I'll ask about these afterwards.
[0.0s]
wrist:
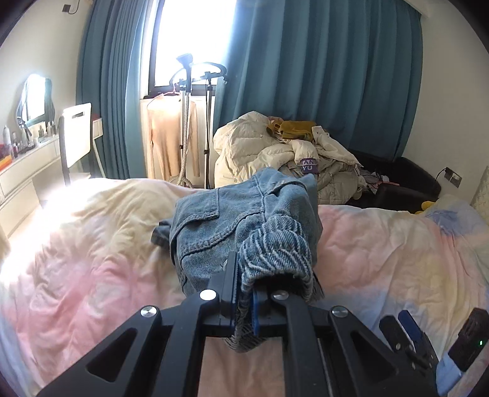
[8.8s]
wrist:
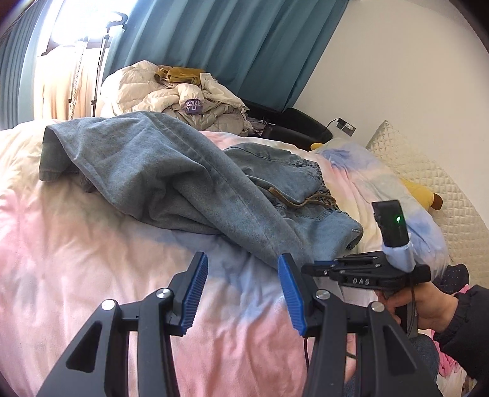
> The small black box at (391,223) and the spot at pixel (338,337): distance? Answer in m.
0.183
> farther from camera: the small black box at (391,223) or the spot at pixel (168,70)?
spot at pixel (168,70)
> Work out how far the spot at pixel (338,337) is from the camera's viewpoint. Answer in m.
0.051
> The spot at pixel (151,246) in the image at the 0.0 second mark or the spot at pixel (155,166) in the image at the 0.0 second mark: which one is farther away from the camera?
spot at pixel (155,166) in the image at the 0.0 second mark
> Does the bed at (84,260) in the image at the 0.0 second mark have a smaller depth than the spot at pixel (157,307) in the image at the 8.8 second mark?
nope
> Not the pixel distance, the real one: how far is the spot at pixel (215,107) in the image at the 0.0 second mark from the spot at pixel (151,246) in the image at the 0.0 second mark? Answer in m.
1.176
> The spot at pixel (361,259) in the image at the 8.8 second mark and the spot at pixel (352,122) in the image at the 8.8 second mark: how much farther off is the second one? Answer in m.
1.086
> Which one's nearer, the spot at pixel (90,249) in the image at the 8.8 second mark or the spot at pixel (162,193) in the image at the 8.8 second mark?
spot at pixel (90,249) in the image at the 8.8 second mark
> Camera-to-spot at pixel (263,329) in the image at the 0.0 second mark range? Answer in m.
0.064
